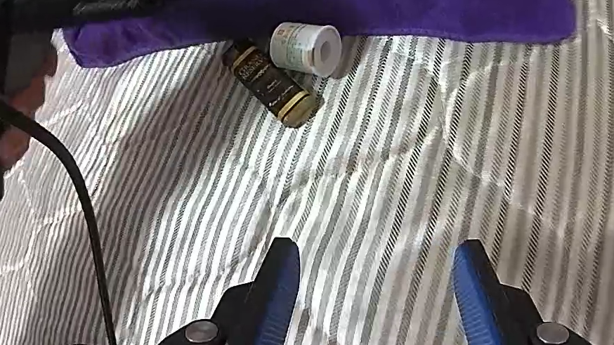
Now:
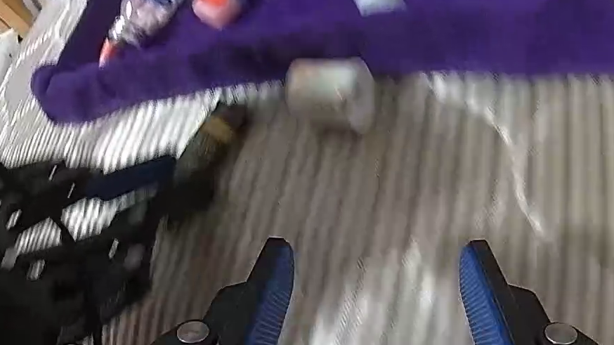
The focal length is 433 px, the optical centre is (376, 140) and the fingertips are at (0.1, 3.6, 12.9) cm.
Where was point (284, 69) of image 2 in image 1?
[273, 28]
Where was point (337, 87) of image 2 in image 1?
[307, 43]
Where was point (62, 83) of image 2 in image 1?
[90, 33]
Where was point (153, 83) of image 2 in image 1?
[170, 35]
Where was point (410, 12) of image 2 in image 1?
out of view
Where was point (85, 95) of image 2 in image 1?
[110, 44]
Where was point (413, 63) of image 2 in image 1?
[377, 28]
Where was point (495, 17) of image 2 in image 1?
out of view
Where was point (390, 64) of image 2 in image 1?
[359, 28]
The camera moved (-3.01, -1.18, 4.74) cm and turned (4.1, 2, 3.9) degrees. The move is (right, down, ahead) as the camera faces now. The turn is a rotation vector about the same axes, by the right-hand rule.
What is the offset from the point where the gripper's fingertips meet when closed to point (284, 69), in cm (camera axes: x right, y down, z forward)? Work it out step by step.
In image 1: (273, 28)
Lens distortion: too large to triangulate
Depth by eye ≈ 21.3 cm
Right of the camera ≈ -4.7 cm
Down from the camera ≈ -3.5 cm
From the fingertips = (right, down, depth) − fingertips = (-4.7, -3.5, 21.3) − (0.1, 3.6, 12.9) = (-4.8, -7.1, 8.4) cm
Between the fingers? no
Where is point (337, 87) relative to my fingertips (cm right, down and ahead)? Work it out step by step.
In image 1: (307, 43)
Lens distortion: small
With the camera's turn undone = (307, 43) rotated by (-4.1, -2, -3.9) degrees = (287, 80)
Shift in x = 287 − 337 = -50 px
Pixels from centre = 287 − 376 = -89 px
Depth = (focal length × move right − pixels from centre × move ahead) / shift = (433 × (-3.01) − (-89) × 4.74) / (-50) = (-1303.33 − (-421.86)) / (-50) = -881.47 / (-50) = 17.6 cm
Right of the camera = (x − centre x) × depth / focal length = (337 − 376) × 17.6 / 433 = -1.6 cm
Down from the camera = (y − centre y) × depth / focal length = (87 − 140) × 17.6 / 433 = -2.2 cm
From the fingertips = (right, down, depth) − fingertips = (-1.6, -2.2, 17.6) − (0.1, 3.6, 12.9) = (-1.7, -5.8, 4.7) cm
Between the fingers? no
